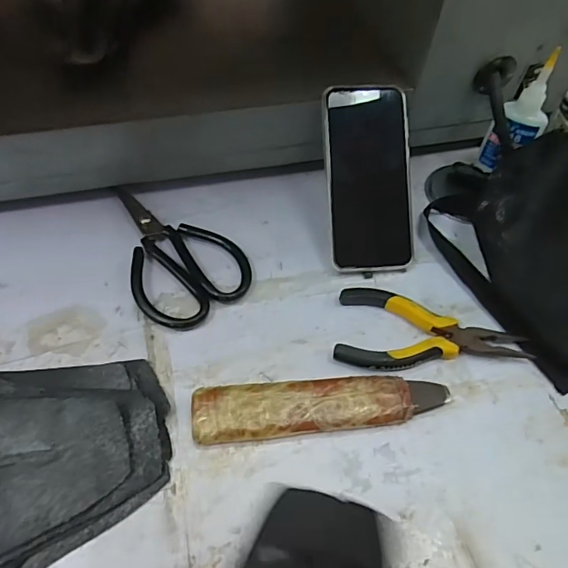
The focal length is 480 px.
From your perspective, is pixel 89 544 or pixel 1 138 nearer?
pixel 89 544

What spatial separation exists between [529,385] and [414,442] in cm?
11.0

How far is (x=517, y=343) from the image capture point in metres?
0.400

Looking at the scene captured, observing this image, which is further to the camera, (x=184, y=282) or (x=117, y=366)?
(x=184, y=282)

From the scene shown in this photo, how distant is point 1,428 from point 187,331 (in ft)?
0.473

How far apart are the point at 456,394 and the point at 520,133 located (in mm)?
273

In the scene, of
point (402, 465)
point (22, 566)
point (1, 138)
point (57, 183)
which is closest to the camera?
point (22, 566)

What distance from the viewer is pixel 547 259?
1.271 ft

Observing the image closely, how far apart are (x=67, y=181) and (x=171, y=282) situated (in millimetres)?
132

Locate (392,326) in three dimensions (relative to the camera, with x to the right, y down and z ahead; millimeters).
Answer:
(92, 36, 410)

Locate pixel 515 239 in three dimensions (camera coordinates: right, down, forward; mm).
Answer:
(188, -36, 391)

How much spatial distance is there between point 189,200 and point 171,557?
30.3 centimetres

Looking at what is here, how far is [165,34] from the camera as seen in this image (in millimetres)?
464

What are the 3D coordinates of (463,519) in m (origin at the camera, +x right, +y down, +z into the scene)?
(0.121, 0.159, 0.324)

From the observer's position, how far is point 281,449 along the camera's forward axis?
13.59 inches

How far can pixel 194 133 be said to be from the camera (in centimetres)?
43.3

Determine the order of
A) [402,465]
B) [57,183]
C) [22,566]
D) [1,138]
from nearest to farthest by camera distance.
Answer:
[22,566] → [402,465] → [1,138] → [57,183]

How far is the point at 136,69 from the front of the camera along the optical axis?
1.433 feet

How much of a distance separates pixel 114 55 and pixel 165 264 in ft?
0.656

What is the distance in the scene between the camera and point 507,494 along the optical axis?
336 mm

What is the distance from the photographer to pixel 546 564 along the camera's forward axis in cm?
31.4

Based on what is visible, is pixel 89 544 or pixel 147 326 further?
pixel 147 326

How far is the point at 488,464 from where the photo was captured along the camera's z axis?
347 mm
